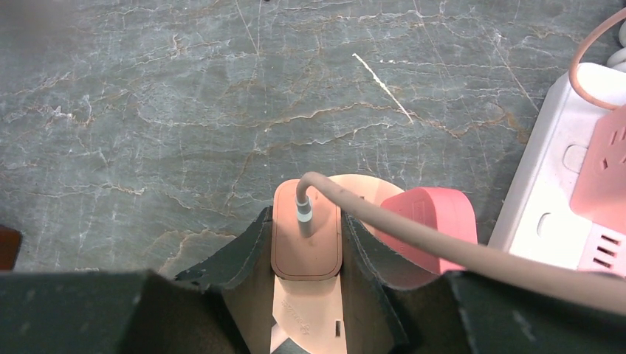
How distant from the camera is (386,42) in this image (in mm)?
237

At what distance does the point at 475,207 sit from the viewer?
0.652ft

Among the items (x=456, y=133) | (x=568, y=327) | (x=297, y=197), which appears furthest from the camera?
(x=456, y=133)

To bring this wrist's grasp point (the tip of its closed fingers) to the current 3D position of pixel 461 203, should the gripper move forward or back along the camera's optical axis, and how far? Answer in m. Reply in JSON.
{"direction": "back", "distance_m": 0.027}

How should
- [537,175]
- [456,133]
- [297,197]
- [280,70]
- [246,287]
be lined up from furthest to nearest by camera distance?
[280,70] → [456,133] → [537,175] → [297,197] → [246,287]

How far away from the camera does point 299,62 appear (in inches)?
9.51

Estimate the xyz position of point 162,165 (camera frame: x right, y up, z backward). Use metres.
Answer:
(-0.110, 0.009, -0.234)

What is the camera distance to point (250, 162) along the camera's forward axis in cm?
22.6

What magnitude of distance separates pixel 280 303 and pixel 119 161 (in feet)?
0.537

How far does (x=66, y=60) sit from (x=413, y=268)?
32.9 centimetres

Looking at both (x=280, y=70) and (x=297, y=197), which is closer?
(x=297, y=197)

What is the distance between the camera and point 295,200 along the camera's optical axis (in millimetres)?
122

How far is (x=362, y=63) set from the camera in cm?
23.5

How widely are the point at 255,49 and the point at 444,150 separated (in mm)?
161

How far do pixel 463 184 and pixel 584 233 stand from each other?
0.064 meters

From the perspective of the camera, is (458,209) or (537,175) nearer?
(458,209)

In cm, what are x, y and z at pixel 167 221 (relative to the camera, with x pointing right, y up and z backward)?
(-10.0, -3.0, -22.2)

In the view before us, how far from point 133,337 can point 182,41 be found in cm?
27.5

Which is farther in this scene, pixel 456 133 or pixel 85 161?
pixel 85 161

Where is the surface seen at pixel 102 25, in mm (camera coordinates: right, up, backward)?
(-183, 134, -277)

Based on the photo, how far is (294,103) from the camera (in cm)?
23.3

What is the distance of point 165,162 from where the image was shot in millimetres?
234

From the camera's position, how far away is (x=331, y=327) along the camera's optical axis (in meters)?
0.180

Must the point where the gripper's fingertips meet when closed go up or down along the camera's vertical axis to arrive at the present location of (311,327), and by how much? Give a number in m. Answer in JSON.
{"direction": "down", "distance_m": 0.067}

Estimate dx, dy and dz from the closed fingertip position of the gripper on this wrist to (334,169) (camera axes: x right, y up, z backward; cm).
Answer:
(1.7, 2.3, -6.7)

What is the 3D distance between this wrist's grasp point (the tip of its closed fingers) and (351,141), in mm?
87

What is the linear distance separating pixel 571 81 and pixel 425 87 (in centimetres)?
8.1
